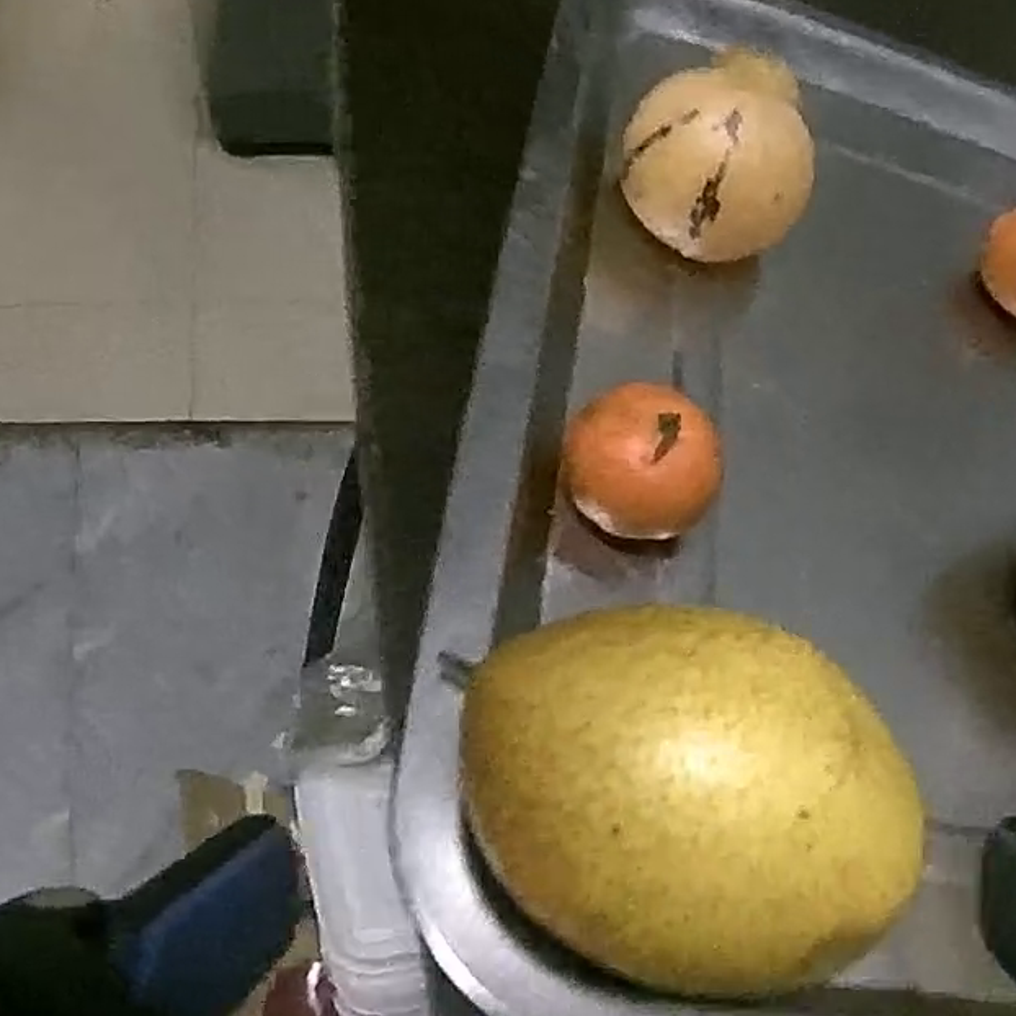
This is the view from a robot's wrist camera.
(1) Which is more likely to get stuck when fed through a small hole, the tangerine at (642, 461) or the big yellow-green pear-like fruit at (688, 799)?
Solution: The big yellow-green pear-like fruit
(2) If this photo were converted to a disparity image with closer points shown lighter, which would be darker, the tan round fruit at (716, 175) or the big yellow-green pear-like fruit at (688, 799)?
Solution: The tan round fruit
